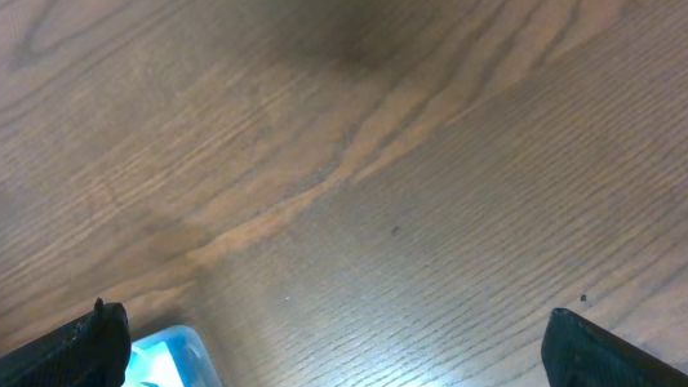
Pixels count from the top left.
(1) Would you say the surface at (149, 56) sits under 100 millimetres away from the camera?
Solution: No.
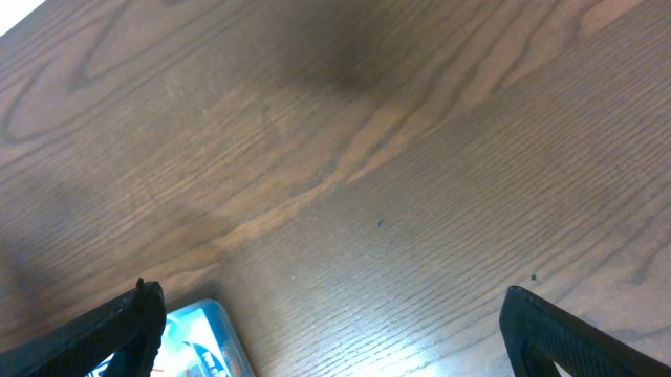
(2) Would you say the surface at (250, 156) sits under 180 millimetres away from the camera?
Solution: No.
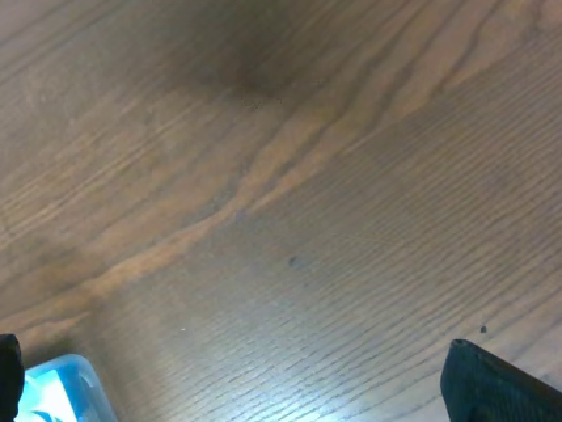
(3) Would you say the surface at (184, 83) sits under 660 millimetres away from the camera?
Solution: Yes.
